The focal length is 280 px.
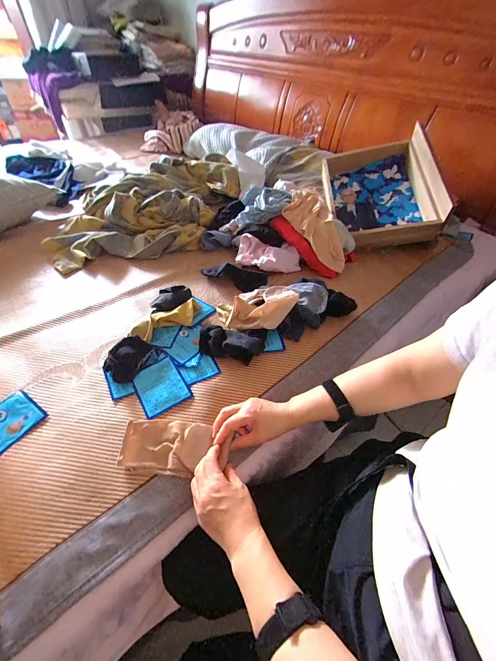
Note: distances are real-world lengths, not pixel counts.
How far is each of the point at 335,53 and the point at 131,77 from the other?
120.3cm

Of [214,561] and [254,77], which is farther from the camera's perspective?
[254,77]

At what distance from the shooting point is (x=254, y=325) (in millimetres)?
584

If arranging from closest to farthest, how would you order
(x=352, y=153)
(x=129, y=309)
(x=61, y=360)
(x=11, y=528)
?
(x=11, y=528) < (x=61, y=360) < (x=129, y=309) < (x=352, y=153)

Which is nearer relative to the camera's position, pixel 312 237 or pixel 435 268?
pixel 312 237

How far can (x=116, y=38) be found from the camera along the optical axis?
71.74 inches

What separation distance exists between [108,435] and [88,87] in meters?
1.98

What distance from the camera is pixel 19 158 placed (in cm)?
115.2

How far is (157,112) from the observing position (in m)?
1.63

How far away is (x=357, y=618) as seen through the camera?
297mm

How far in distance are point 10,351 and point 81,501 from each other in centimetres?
35.5

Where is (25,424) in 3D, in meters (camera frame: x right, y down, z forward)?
(-0.372, 0.158, 0.462)

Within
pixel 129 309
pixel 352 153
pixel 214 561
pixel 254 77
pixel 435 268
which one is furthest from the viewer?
pixel 254 77

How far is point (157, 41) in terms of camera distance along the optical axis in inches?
72.45

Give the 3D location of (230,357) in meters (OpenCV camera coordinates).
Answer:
(-0.036, 0.056, 0.569)

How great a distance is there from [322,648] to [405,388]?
0.30 meters

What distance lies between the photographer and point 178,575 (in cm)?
43.5

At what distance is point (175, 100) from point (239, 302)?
179.1 cm

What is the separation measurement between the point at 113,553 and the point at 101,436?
16.4cm

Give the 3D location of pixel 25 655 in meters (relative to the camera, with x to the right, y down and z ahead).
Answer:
(-0.256, 0.375, 0.318)

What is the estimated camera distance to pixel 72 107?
1573 millimetres

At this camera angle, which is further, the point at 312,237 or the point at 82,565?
the point at 312,237

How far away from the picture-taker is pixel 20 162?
3.743ft
